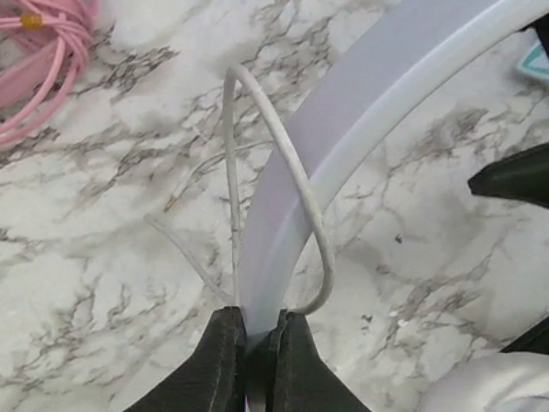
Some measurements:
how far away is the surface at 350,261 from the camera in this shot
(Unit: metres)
0.478

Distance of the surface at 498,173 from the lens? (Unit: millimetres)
203

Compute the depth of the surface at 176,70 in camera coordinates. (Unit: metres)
0.479

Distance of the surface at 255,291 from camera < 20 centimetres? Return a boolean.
true

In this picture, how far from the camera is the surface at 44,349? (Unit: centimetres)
40.4

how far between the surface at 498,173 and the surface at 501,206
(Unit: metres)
0.354

